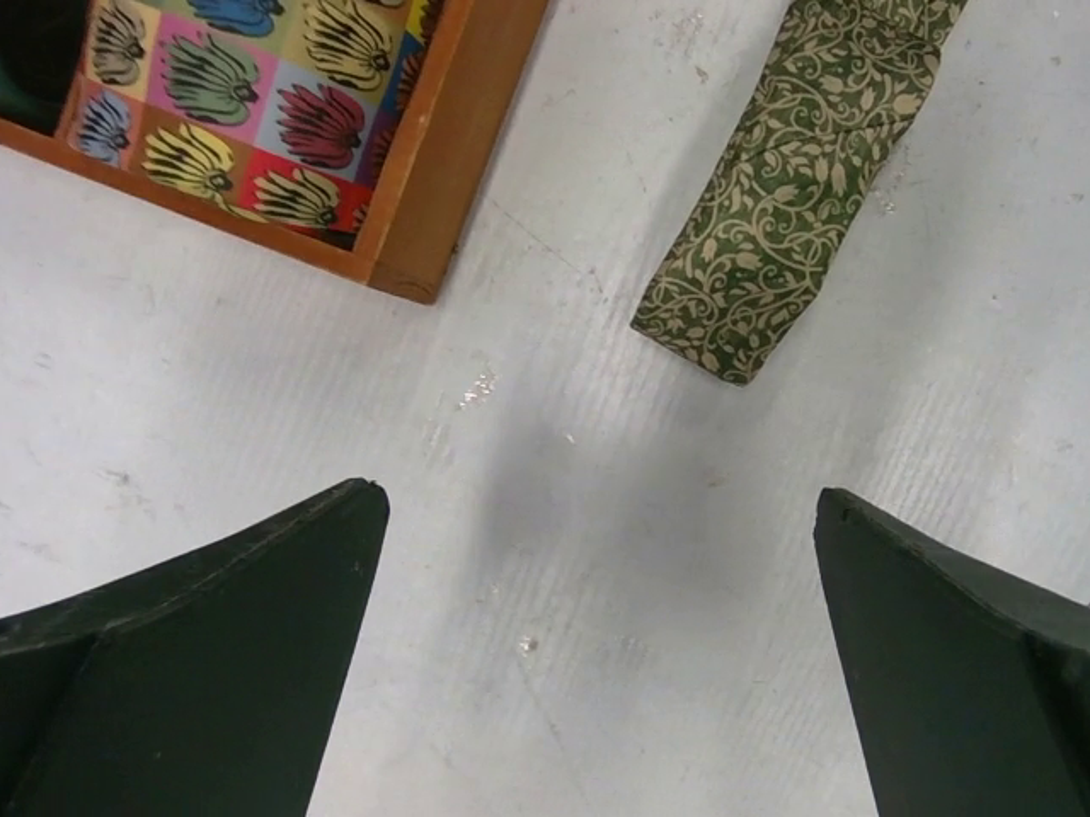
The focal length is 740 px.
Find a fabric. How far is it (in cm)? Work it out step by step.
Pixel: (852, 60)
Edges: (732, 134), (862, 199)
Span in pixels = sqrt((862 - 732)**2 + (199 - 134)**2) = 145 px
Real span ~ 3.9 cm
Distance from the camera = focal length * real span / span in pixels = 740 * 3.9 / 145 = 19.9 cm
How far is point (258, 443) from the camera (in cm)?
23.6
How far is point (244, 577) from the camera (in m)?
0.096
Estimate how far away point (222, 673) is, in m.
0.091
